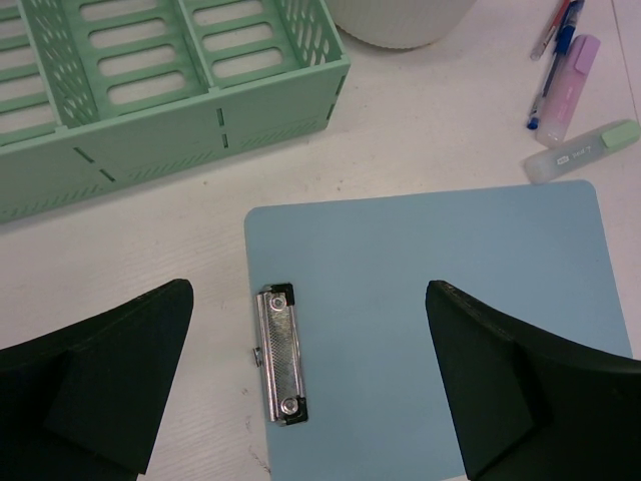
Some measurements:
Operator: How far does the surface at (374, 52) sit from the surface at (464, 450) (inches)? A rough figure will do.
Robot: The distance separating the surface at (464, 450) and the surface at (374, 52) is roughly 12 inches.
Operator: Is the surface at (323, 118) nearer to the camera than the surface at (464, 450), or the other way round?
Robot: Of the surface at (464, 450) and the surface at (323, 118), nearest the camera position is the surface at (464, 450).
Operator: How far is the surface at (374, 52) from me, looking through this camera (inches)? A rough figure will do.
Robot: From the lens, the surface at (374, 52) is about 13 inches away.
